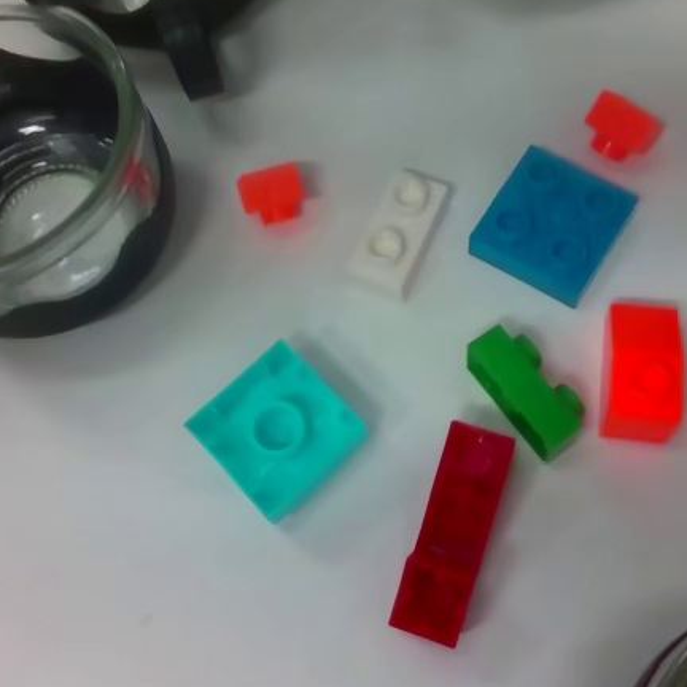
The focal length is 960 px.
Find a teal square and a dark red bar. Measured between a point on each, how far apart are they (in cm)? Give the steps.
Teal square: pixel (277, 428), depth: about 22.8 cm
Dark red bar: pixel (452, 531), depth: about 21.5 cm
Difference across the image: about 4.6 cm
Depth difference = 22.8 - 21.5 = 1.3 cm
Straight-line distance = sqrt(difference across the image^2 + depth difference^2) = sqrt(4.6^2 + 1.3^2) = 4.8 cm
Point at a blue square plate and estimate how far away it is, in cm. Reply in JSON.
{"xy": [555, 221], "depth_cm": 23.9}
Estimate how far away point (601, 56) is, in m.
0.265
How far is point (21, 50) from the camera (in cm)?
23.8
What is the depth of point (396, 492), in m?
0.229
